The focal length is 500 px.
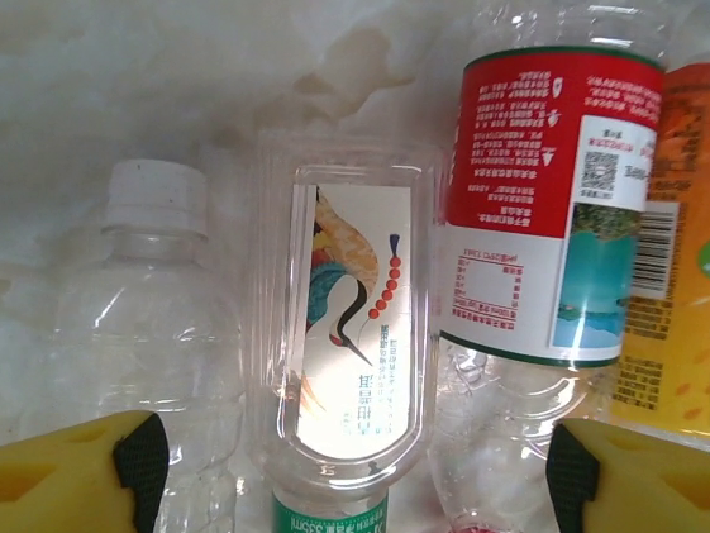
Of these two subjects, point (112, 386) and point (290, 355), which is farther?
point (112, 386)

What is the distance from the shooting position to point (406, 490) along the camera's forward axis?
0.21 m

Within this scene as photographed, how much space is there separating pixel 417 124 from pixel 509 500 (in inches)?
5.77

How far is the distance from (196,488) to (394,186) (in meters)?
0.14

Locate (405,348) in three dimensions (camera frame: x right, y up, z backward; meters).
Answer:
(0.014, -0.023, -0.140)

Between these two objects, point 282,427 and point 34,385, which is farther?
point 34,385

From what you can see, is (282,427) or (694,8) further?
(694,8)

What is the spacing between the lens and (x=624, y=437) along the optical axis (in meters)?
0.08

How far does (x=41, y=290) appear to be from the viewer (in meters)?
0.17

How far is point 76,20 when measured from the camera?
0.540 feet

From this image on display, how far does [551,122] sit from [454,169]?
0.04m

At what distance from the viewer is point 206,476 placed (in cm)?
19.3

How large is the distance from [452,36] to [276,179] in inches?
3.46

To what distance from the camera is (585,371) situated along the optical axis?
0.498 feet

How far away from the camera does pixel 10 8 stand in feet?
0.53

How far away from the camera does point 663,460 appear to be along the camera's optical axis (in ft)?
0.24

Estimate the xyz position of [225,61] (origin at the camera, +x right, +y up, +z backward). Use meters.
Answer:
(-0.046, 0.073, -0.176)
